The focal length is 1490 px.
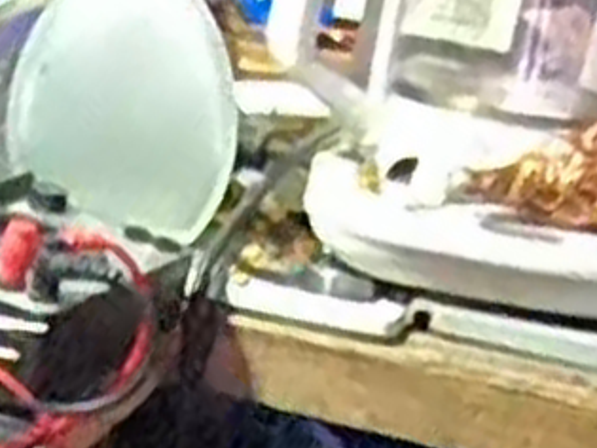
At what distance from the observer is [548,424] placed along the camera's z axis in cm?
54.3

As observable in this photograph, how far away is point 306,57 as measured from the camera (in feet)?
2.070

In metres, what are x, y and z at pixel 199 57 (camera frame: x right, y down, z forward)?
(-0.040, -0.068, 0.607)

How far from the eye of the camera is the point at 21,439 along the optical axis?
1.522 ft

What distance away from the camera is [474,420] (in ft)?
1.806

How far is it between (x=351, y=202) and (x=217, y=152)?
60 mm

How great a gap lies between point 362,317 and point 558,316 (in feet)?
0.235

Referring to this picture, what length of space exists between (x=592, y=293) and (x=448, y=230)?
0.057 m

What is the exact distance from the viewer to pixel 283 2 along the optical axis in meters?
0.632

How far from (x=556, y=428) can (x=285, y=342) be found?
102 millimetres

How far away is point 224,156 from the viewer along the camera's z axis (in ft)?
2.029

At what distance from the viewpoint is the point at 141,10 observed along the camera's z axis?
23.85 inches

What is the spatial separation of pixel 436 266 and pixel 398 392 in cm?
5.0

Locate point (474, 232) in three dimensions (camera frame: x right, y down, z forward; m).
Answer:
(0.067, 0.003, 0.587)

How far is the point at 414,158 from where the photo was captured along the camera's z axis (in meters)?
0.633

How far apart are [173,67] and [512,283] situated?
6.39 inches

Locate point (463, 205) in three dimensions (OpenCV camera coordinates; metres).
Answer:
(0.064, -0.007, 0.599)

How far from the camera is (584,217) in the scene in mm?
601
